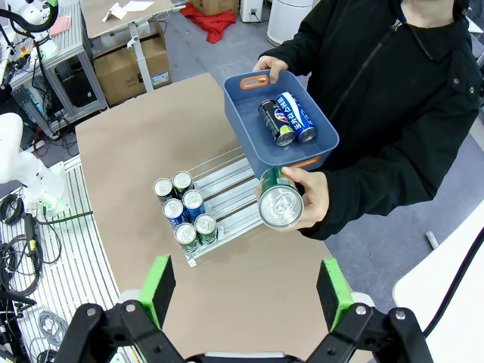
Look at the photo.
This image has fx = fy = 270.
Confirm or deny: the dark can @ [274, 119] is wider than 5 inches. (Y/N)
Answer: N
